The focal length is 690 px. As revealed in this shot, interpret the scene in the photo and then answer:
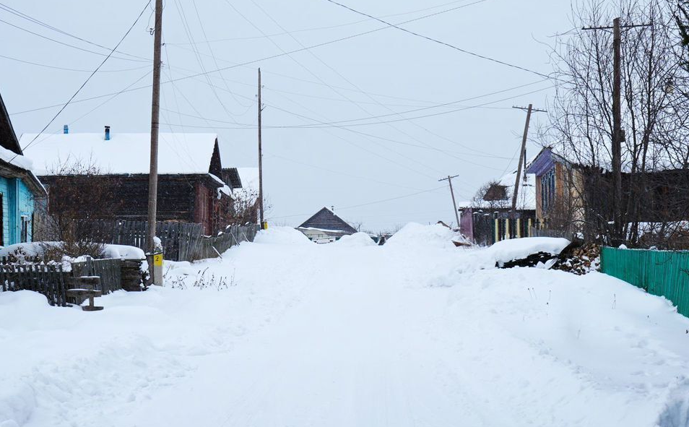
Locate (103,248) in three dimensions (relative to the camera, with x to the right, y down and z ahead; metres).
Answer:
(-6.68, 0.96, 18.98)

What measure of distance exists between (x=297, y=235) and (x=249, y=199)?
5.07 meters

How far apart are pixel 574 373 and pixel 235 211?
4139 cm

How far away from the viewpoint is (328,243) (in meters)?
66.1

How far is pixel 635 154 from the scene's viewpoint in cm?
1689

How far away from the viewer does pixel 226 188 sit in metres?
47.9

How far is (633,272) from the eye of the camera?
48.8 feet

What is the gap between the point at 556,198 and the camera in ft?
84.1

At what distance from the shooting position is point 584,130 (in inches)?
708

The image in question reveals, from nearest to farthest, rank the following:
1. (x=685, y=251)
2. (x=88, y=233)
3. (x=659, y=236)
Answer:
1. (x=685, y=251)
2. (x=659, y=236)
3. (x=88, y=233)

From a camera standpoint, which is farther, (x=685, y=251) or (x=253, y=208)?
(x=253, y=208)

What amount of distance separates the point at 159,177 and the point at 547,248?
27.7 m

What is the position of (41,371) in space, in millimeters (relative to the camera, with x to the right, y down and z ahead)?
(-3648, 1904, 8234)

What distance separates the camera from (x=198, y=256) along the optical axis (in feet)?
92.6

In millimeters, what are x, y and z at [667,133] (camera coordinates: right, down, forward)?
(5864, -1458, 12771)

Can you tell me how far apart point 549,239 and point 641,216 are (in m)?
2.54

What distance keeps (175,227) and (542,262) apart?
1516 centimetres

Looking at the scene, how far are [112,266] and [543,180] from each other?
3267cm

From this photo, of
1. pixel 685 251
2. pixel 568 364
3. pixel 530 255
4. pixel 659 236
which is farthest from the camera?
pixel 530 255

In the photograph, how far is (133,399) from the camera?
8.22m

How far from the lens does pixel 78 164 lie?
115ft

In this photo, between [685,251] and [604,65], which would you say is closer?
[685,251]

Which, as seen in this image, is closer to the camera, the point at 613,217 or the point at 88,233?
the point at 613,217
